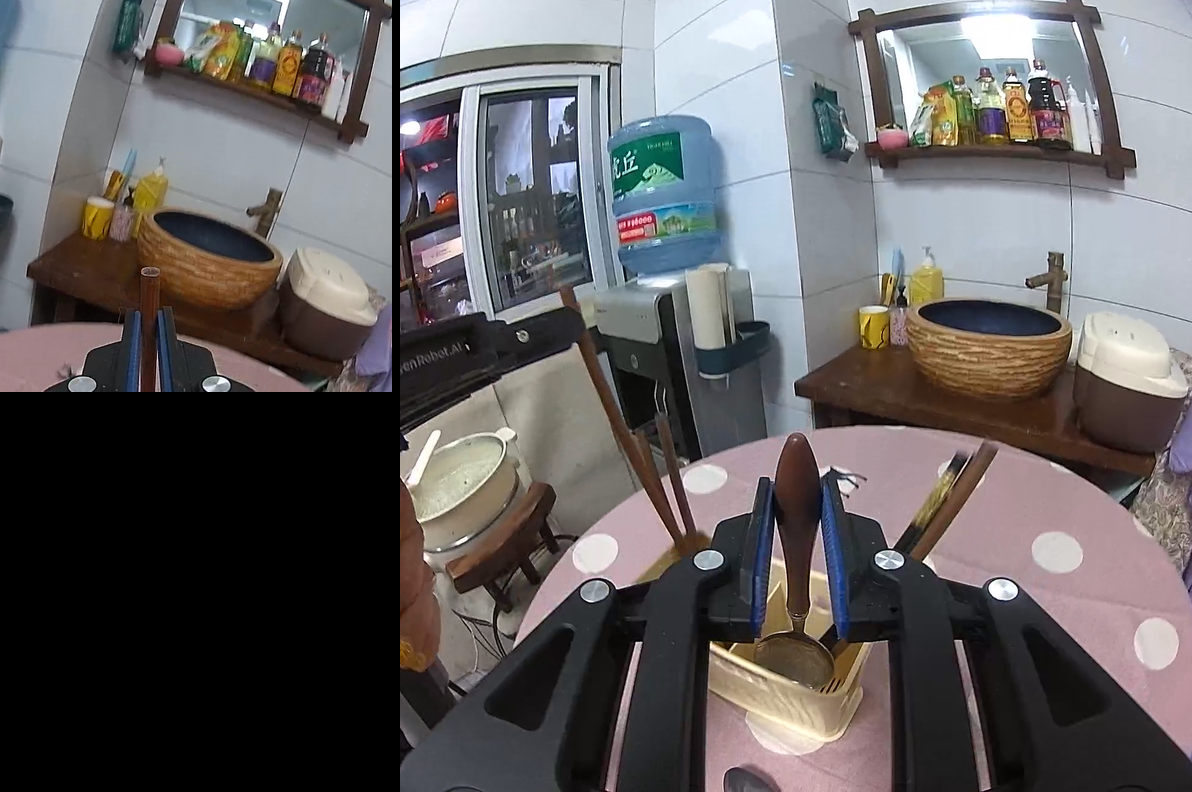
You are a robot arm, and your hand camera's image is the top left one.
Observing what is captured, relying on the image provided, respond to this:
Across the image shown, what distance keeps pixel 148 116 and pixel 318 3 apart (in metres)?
0.73

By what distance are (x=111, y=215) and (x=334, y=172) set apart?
0.75 metres

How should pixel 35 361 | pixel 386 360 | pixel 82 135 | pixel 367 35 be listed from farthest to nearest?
pixel 367 35 > pixel 82 135 > pixel 386 360 > pixel 35 361

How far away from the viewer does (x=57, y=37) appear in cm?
70.8

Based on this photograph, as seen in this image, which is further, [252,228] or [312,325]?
[252,228]

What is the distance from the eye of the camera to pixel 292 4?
1.04 m

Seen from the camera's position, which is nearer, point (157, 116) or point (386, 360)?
point (386, 360)

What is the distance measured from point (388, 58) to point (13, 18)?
3.872ft

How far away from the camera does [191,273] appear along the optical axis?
2.453ft

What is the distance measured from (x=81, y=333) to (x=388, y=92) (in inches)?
46.79

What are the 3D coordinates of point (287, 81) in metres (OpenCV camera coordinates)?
(0.283, -0.348, 1.006)

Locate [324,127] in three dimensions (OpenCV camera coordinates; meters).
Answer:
(0.431, -0.232, 1.101)

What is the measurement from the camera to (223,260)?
0.74m

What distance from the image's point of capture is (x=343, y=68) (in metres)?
1.05

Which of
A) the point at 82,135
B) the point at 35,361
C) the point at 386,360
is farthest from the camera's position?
the point at 82,135

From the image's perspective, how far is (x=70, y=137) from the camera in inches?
30.89

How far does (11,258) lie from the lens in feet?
2.63

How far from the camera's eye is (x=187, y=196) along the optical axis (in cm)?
116.2

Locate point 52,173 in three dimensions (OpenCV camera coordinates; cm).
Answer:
(-32.8, -5.6, 76.0)

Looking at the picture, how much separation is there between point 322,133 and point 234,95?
0.32 meters

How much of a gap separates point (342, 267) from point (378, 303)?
0.951 feet

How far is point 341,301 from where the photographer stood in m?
0.68
